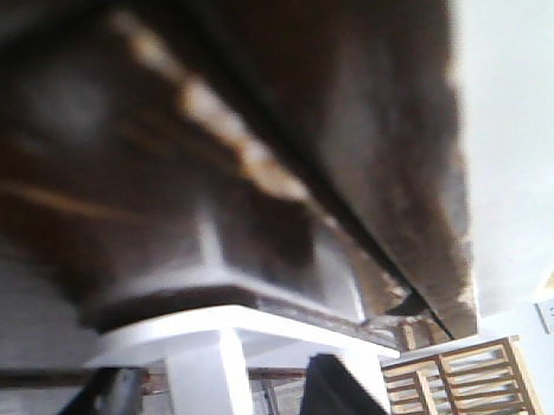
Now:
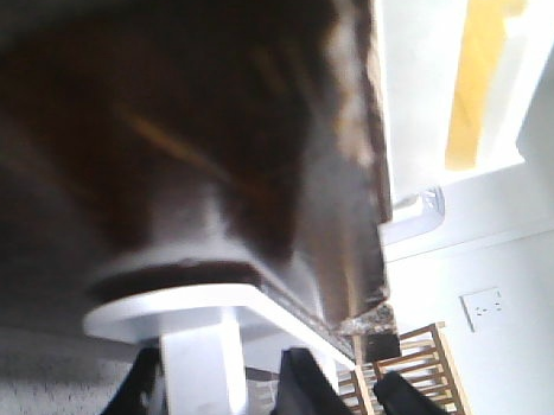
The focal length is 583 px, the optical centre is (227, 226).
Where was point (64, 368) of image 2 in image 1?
out of view
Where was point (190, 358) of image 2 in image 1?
moved
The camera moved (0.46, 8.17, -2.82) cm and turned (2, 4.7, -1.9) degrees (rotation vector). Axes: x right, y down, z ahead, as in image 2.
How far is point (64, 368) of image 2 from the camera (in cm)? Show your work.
Match in image 1: out of view, so can't triangulate
Estimated depth ~ 35.3 cm
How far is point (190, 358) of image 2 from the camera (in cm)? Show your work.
Match in image 1: it moved, so can't triangulate
Estimated depth ~ 9.7 cm
